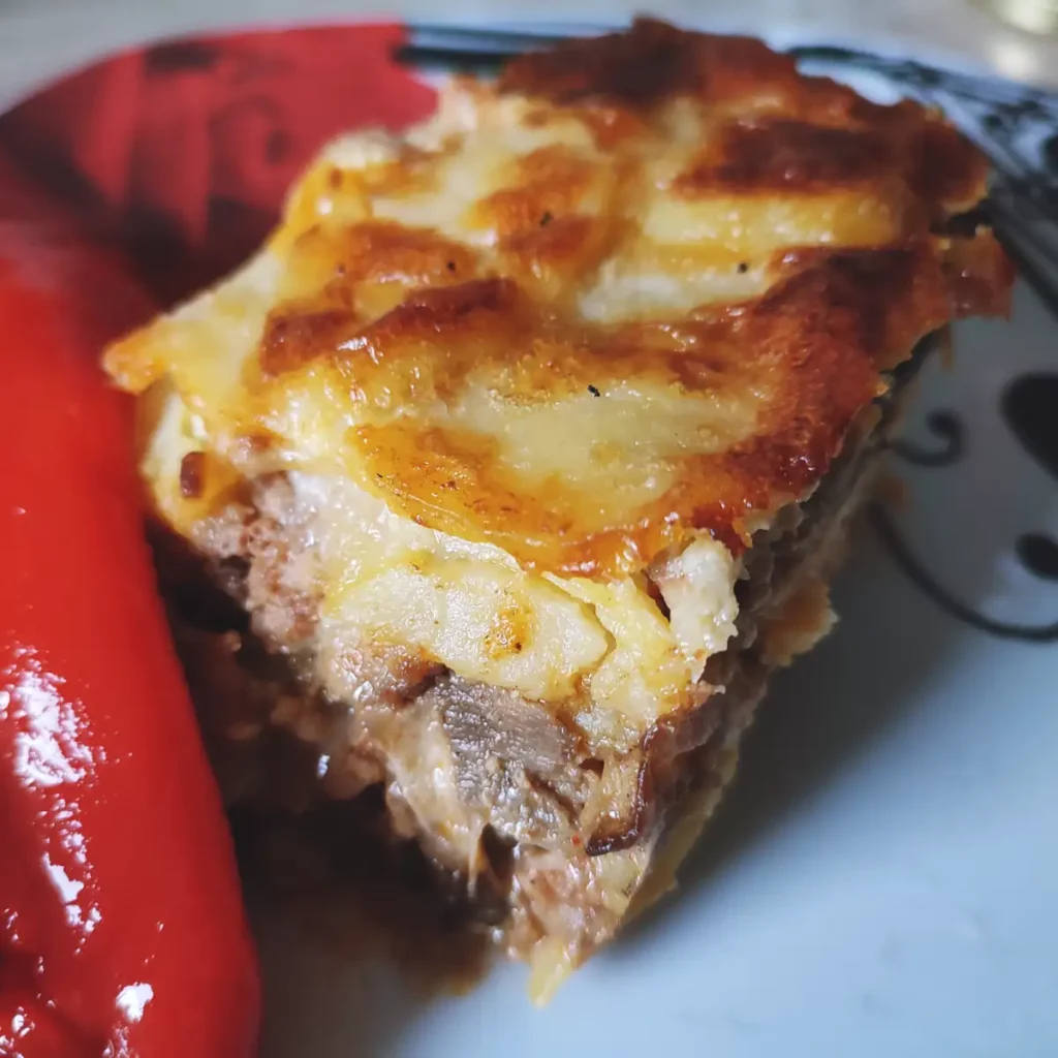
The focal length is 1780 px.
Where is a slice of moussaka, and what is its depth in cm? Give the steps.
Pixel: (550, 449)
Edge pixels: (306, 805), (795, 72)
Apparent size = sqrt((795 - 306)^2 + (805 - 72)^2) = 881 px
Physical size ≈ 9.0 cm
Distance from the camera = focal length * physical size / apparent size = 1780 * 9.0 / 881 = 18.2 cm
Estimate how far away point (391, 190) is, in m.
0.199
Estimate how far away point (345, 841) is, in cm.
19.5
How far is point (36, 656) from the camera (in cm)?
17.4
